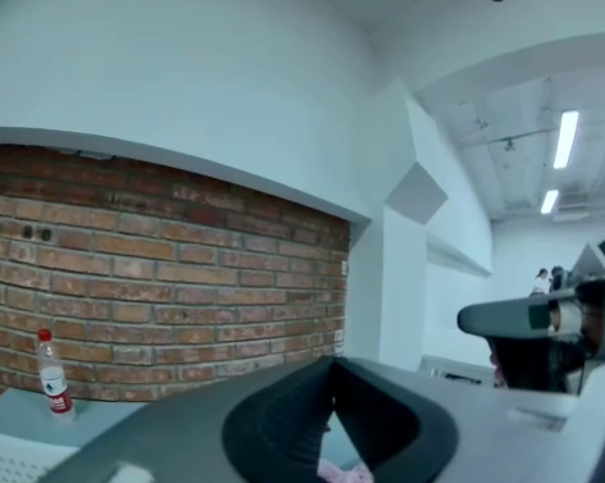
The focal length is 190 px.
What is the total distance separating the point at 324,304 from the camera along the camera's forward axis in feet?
2.494

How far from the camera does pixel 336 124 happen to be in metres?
0.733

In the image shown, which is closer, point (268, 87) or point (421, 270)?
point (268, 87)

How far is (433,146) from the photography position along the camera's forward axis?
2.610 ft

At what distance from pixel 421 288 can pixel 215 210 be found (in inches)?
37.95

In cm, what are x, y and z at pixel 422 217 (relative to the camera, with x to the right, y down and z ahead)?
(61.6, -13.9, 89.0)

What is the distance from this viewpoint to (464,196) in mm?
1923

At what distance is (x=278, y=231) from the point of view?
0.691 meters

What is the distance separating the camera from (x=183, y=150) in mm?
424

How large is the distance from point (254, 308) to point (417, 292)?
75.4 centimetres

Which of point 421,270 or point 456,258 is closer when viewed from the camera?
point 421,270

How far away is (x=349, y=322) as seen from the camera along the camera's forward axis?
79.1 cm

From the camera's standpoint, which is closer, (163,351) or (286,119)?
(163,351)

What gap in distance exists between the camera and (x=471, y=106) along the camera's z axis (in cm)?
143.7

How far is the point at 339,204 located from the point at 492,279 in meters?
5.191

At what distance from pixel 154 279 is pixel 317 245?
56.6 centimetres

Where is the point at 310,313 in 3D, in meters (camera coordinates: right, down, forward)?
(0.029, 0.278, 0.717)

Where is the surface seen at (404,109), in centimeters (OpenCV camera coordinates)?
(43.0, -60.3, 70.9)

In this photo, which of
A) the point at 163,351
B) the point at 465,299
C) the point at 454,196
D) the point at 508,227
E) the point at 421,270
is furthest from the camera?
the point at 508,227

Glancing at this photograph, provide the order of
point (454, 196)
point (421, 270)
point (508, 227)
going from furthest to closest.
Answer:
point (508, 227), point (454, 196), point (421, 270)

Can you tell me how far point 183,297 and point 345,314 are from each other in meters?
0.639

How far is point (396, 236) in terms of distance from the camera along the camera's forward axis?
2.528ft

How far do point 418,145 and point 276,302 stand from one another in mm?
831
